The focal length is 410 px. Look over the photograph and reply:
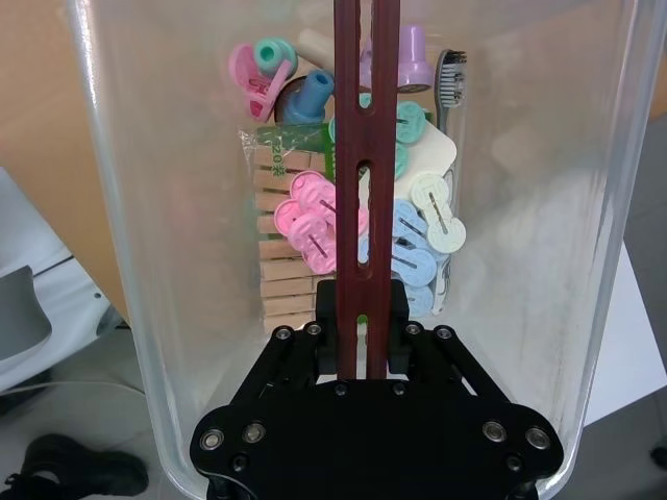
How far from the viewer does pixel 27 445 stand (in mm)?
1050

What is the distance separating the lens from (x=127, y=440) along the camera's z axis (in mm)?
1077

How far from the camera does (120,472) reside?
1.042 metres

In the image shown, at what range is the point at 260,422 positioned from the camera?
0.369 feet

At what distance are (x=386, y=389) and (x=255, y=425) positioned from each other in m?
0.039

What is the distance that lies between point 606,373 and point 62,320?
826 mm

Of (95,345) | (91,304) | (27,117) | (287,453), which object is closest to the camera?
(287,453)

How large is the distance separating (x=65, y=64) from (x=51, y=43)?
0.062 ft

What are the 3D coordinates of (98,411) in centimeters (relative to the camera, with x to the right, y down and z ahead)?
(-60.0, 41.5, 104.3)

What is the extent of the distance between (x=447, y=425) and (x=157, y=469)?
1255mm

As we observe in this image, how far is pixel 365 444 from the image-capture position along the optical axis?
0.346ft

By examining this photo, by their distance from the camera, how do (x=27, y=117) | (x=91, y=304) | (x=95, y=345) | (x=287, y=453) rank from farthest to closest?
(x=95, y=345) > (x=91, y=304) > (x=27, y=117) > (x=287, y=453)

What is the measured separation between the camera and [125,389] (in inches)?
40.66

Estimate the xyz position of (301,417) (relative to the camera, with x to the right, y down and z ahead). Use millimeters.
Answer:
(-8, 46, 113)

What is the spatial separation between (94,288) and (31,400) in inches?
24.30

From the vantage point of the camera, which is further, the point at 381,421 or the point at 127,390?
the point at 127,390

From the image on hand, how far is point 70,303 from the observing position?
26.28 inches

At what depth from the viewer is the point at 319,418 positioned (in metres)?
0.113

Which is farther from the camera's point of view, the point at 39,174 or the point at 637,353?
the point at 637,353

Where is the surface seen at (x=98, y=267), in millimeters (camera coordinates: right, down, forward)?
(-250, 17, 436)

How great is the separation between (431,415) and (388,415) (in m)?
0.012

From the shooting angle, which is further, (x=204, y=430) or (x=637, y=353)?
(x=637, y=353)

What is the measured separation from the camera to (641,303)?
47.7 cm
